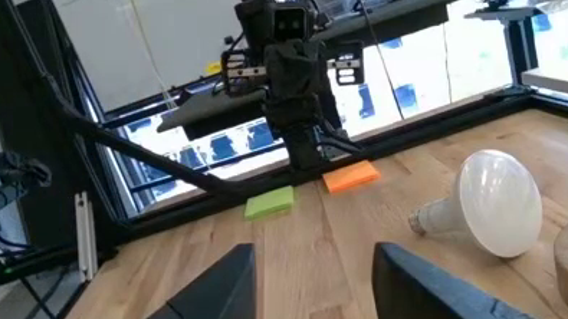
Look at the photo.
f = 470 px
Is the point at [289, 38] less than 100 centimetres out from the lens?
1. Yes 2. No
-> 1.
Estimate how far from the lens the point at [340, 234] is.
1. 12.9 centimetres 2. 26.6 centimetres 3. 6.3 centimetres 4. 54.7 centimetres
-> 4.
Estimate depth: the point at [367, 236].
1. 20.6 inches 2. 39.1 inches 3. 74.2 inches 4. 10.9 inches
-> 1.
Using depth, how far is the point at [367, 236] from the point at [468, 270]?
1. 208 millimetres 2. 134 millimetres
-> 2.
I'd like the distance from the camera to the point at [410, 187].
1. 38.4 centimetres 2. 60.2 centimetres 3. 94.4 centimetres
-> 2.
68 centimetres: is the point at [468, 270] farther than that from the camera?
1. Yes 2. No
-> 2.
